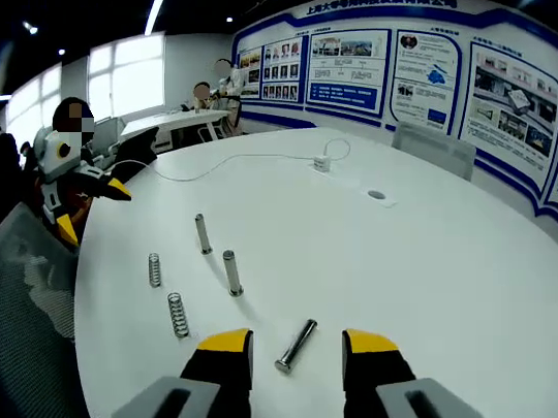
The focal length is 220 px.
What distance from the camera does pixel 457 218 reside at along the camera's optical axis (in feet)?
1.260

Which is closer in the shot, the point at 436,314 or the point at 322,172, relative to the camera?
the point at 436,314

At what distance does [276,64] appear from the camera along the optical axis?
2958 mm

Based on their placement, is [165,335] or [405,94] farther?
[405,94]

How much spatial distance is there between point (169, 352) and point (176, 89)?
4697 millimetres

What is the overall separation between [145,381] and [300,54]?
3.356 metres

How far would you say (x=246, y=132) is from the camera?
14.066 ft

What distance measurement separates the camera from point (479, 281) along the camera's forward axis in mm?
220

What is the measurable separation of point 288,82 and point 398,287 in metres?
3.322

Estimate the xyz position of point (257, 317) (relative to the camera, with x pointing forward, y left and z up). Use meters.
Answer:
(0.203, 0.023, -0.110)

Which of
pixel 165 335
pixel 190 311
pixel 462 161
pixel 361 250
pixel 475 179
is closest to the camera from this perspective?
pixel 165 335

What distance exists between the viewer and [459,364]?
12.4 cm

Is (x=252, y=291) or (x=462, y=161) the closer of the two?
(x=252, y=291)

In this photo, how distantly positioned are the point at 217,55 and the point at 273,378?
5111 mm

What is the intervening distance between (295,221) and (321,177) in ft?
0.691

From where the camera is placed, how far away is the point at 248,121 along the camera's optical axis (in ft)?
13.519

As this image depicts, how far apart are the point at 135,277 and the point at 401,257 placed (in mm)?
377

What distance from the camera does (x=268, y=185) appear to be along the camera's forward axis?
1.558 feet

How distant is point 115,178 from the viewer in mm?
509

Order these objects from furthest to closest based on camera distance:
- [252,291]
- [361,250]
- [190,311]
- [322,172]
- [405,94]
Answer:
[405,94] → [322,172] → [361,250] → [252,291] → [190,311]

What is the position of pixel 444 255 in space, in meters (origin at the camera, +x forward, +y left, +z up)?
(0.279, -0.273, -0.071)

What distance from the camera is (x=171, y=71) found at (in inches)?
130.07

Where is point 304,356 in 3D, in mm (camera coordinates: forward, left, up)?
(164, -21, -133)
